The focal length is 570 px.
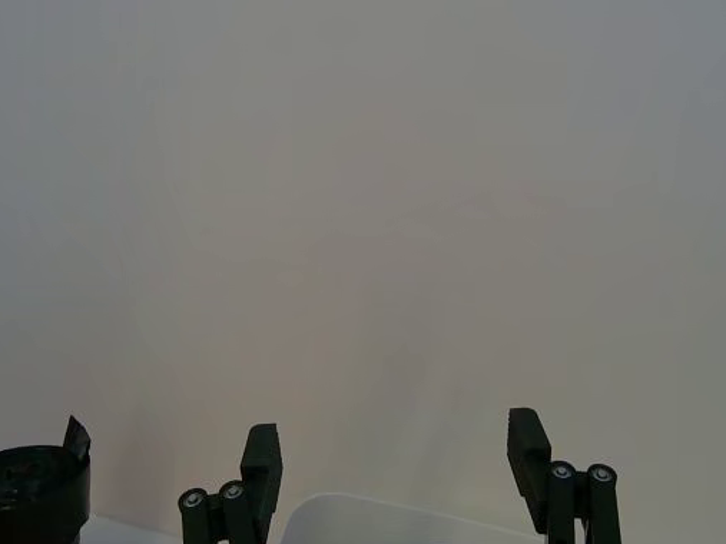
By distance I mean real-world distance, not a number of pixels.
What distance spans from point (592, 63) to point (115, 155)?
10.30 inches

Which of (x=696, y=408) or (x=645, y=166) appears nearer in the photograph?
(x=645, y=166)

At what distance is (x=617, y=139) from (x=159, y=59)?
0.792 ft

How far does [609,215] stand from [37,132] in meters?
0.323

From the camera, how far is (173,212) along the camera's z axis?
331 millimetres

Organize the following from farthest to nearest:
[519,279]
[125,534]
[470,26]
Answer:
1. [125,534]
2. [519,279]
3. [470,26]

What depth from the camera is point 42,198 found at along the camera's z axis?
1.126 ft

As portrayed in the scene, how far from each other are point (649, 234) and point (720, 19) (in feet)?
0.344

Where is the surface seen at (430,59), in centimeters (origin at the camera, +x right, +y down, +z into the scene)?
(3.3, -10.6, 27.5)

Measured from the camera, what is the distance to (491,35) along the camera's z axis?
10.46 inches

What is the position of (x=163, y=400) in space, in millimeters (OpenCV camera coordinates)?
(-133, 86, 385)

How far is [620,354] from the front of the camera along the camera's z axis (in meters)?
0.314

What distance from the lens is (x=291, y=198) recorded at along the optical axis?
315 millimetres

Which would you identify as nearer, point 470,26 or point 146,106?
point 470,26

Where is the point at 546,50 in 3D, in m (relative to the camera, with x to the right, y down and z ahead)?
(0.088, -0.106, 0.264)

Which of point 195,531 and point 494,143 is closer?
point 195,531

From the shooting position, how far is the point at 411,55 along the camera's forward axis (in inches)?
10.85

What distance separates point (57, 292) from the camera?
367mm

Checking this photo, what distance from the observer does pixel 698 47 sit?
25.1 cm

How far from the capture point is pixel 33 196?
34.4 centimetres

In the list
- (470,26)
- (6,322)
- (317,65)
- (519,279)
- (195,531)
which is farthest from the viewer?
(6,322)

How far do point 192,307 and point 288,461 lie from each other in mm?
124

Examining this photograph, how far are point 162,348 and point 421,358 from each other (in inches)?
6.58
